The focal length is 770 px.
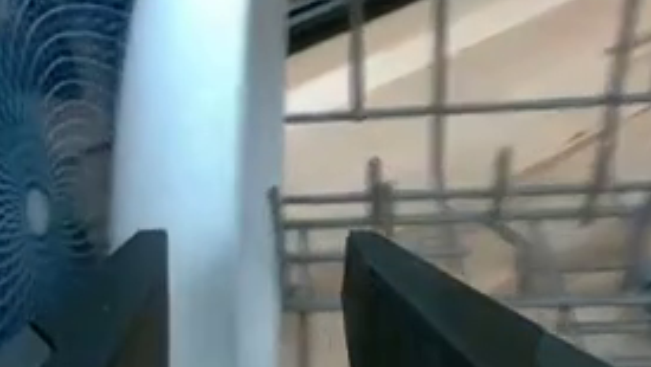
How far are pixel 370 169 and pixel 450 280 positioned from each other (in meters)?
0.272

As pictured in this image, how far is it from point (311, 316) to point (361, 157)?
9.0cm

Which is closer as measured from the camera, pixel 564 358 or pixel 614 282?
pixel 564 358

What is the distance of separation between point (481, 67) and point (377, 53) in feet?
0.173

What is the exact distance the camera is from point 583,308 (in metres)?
0.318

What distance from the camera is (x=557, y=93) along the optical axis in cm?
39.8

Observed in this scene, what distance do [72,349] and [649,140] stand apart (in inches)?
13.97

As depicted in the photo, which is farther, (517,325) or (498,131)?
(498,131)

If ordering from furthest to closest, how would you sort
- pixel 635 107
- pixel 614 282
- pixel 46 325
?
pixel 635 107 → pixel 614 282 → pixel 46 325

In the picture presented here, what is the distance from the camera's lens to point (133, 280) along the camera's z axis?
86mm

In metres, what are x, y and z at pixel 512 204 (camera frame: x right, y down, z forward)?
(0.078, 0.009, 0.353)

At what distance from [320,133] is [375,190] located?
5.1 cm

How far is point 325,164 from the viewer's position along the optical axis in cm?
37.2

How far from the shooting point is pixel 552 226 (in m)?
0.345

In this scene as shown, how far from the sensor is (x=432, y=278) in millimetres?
94

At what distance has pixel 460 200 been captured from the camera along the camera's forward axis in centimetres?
35.7

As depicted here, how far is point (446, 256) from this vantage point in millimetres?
335

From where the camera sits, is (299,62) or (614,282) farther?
(299,62)

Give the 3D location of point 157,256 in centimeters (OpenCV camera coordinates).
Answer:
(-2.1, 0.9, 9.6)

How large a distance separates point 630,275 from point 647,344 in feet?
0.096

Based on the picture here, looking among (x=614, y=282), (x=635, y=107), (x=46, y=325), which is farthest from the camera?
(x=635, y=107)

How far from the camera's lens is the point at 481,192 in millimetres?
356

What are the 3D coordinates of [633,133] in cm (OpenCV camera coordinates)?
(13.7, -2.4, 38.4)
